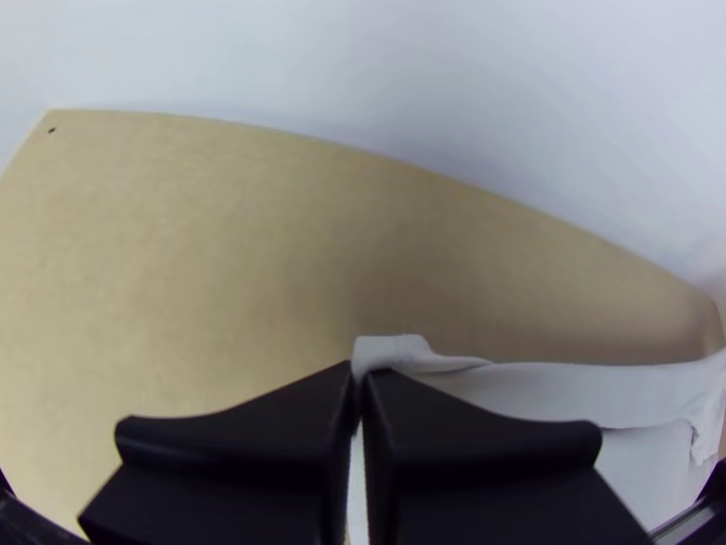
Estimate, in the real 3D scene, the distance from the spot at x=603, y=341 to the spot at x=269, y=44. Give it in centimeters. 35.5
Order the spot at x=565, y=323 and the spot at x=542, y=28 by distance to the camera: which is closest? spot at x=542, y=28
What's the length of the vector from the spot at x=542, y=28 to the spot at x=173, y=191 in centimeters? 25.9
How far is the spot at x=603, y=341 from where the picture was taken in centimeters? 25.8
